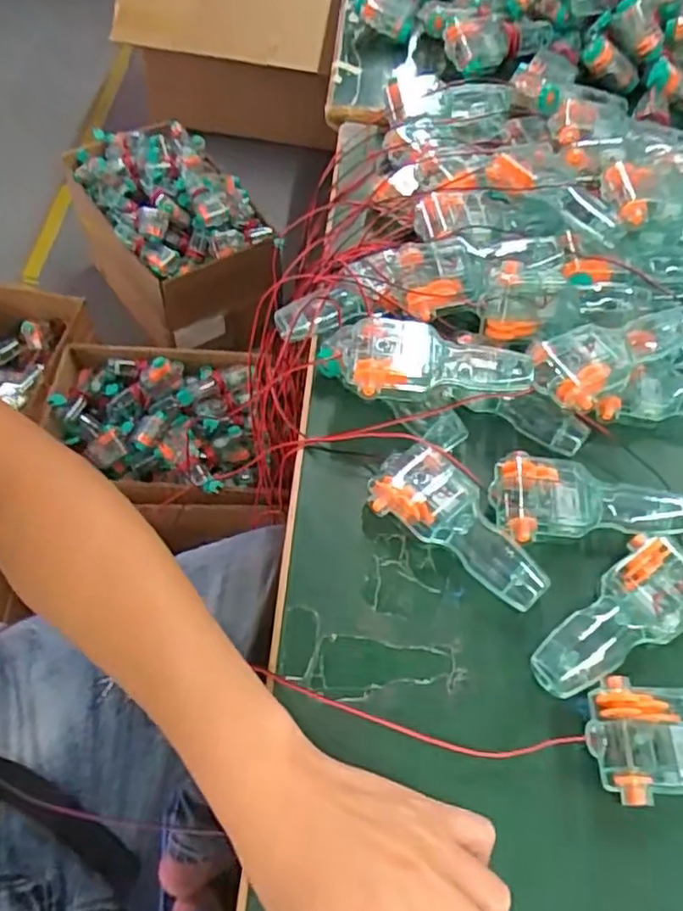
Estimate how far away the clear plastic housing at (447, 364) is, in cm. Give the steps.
Edge pixels: (339, 357), (531, 361)
True size ~ 13.3 cm
Size in pixels = sqrt((531 - 339)**2 + (361 - 357)**2) = 192 px
Focal length ~ 650 px
Distance = focal length * true size / size in pixels = 650 * 13.3 / 192 = 45.0 cm
